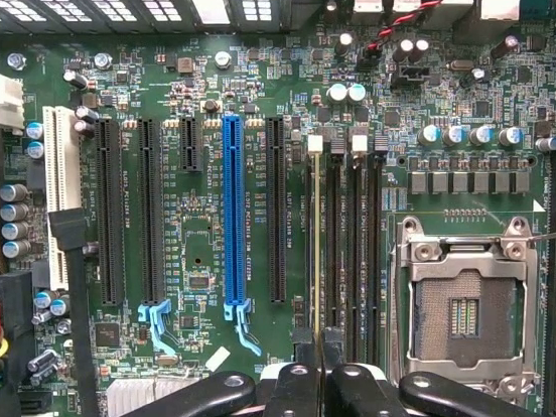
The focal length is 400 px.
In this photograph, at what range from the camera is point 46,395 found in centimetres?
20.4

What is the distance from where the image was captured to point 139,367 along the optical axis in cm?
20.5

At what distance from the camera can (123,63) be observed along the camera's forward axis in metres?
0.20

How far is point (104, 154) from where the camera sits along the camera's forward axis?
0.635ft

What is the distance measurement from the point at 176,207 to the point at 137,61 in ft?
0.24

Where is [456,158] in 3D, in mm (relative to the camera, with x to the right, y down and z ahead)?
(90, -25, 196)

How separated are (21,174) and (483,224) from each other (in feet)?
0.77

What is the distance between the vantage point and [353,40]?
19.4 cm

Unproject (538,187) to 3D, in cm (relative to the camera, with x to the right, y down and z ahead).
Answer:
(13.3, -1.1, 19.6)

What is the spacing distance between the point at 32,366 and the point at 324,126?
18.5 centimetres

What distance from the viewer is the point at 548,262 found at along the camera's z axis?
19.7cm

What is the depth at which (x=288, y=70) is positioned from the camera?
0.20m

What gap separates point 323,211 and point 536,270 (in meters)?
0.11

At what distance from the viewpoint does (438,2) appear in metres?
0.15
